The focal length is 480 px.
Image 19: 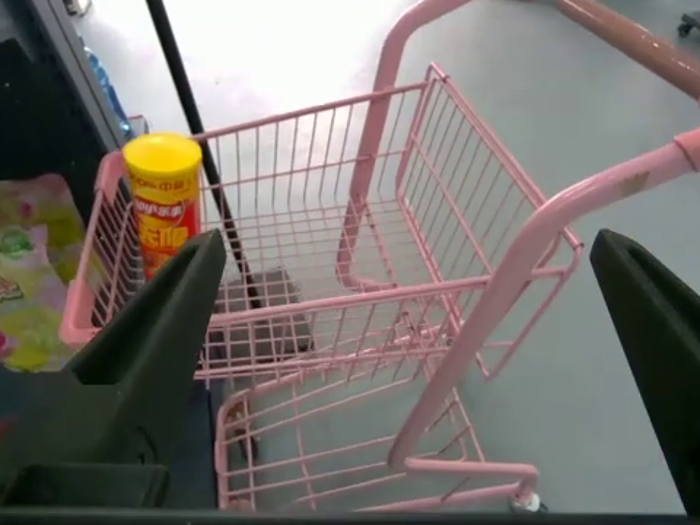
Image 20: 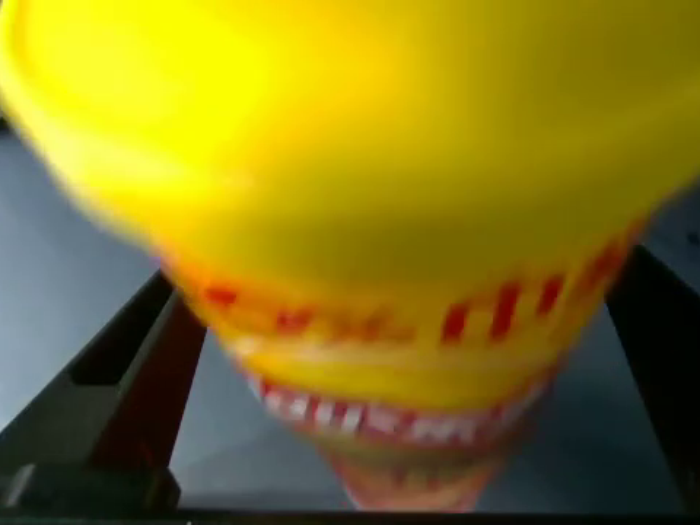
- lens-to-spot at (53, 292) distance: 0.9 feet
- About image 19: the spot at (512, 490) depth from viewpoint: 2.8 feet
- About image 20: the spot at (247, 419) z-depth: 0.7 feet
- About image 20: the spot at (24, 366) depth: 0.8 feet
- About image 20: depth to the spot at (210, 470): 0.7 feet
